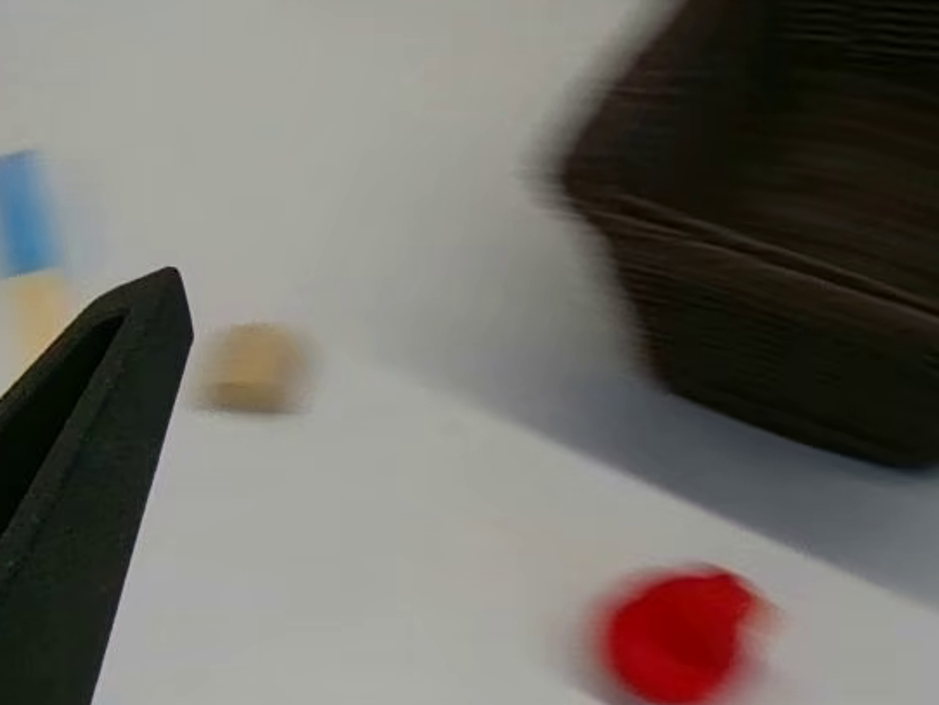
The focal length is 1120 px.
Query: Does the block at (257, 369) surpass 7 centimetres in width?
Result: No
Query: Need the closer of the block at (257, 369) and the dark wicker basket at (874, 144) to the camera.
Result: block
Query: How far is the block at (257, 369) located from the dark wicker basket at (874, 144)? Use cm. Just the number.
Result: 30.7
